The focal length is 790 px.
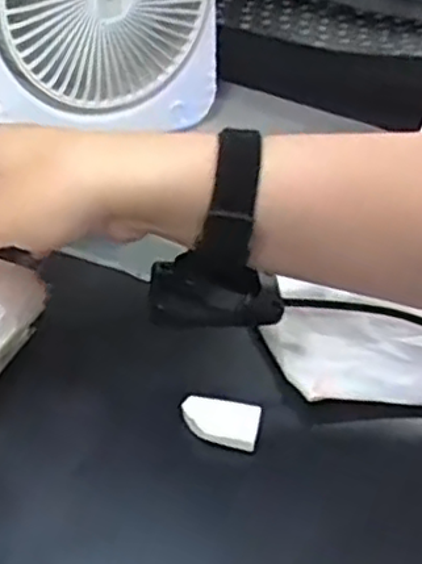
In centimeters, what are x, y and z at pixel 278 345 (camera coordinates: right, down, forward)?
(3.9, 3.7, 46.3)

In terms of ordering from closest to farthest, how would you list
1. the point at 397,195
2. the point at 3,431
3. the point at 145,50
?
the point at 397,195, the point at 3,431, the point at 145,50

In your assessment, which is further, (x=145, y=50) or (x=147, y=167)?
(x=145, y=50)

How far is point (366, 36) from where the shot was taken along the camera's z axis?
71.8 cm

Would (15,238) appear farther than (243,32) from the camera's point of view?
No

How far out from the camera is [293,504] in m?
0.39

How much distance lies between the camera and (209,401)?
41.9cm

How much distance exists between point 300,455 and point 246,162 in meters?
0.15

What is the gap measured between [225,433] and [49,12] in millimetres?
332

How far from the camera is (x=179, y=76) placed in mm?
644

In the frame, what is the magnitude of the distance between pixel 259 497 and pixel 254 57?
0.48 m

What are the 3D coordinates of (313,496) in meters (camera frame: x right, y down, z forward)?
(0.051, 0.106, 0.392)

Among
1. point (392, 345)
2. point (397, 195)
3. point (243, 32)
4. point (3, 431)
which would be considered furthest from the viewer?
point (243, 32)

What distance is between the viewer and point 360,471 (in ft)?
1.34

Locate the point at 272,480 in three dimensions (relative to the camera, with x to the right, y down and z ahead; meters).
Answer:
(0.031, 0.099, 0.395)

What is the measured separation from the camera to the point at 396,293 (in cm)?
39.2

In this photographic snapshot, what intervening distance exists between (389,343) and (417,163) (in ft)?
0.43

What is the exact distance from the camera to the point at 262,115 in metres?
0.74

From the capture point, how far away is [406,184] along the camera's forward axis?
36.3 centimetres

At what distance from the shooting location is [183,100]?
0.66 m

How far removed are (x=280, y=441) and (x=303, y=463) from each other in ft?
0.06

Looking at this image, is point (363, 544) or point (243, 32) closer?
point (363, 544)

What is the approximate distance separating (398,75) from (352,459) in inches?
15.76
